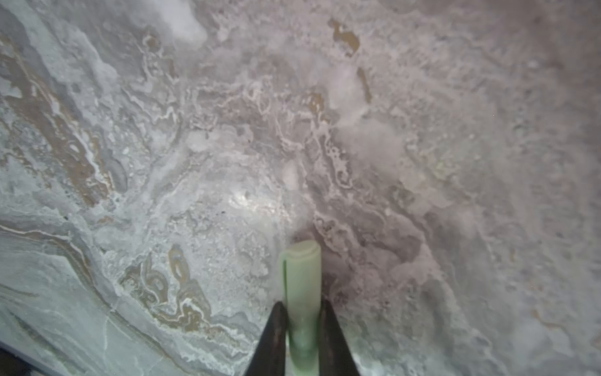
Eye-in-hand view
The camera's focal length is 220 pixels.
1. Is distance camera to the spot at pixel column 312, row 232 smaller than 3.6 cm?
nope
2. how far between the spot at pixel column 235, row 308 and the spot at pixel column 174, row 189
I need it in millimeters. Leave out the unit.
60
